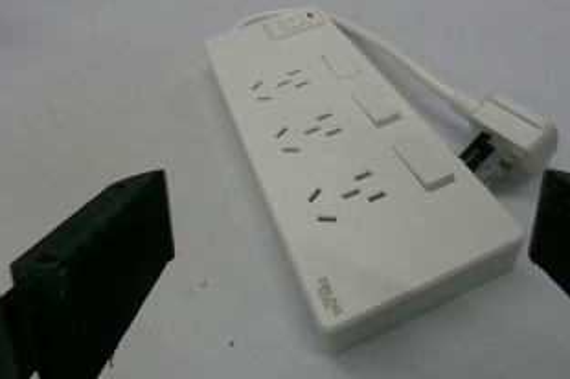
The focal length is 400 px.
Could you tell me whether the power strip would fit into a gap 1.5 in wide? no
